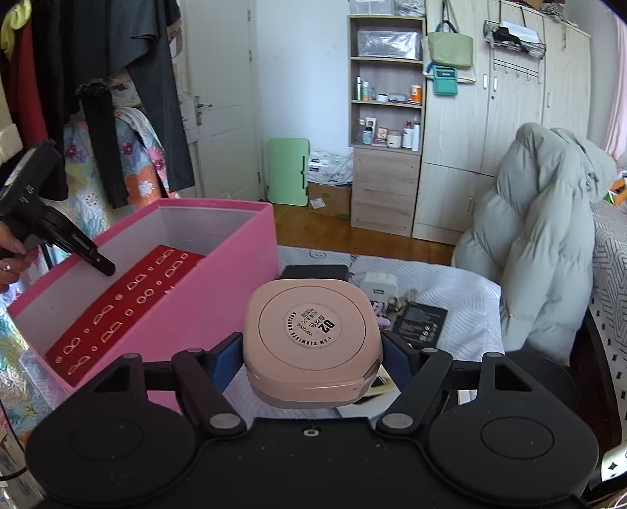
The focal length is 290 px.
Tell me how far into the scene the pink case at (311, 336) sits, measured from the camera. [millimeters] The camera is 119 mm from the pink case at (311, 336).
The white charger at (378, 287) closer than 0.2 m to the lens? nope
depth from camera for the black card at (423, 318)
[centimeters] The depth is 28.6 cm.
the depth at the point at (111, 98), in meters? 0.736 m.
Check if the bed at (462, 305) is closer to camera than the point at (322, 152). yep
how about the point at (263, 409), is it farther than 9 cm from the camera yep
